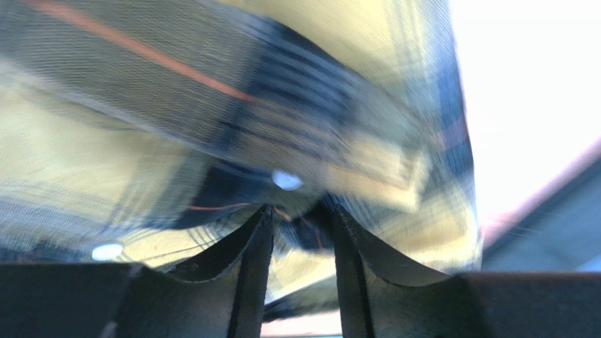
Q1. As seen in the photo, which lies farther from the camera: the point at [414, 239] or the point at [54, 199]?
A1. point at [414, 239]

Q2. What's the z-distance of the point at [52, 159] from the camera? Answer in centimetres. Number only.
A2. 12.6

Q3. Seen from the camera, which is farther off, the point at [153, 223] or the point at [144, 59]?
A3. point at [153, 223]

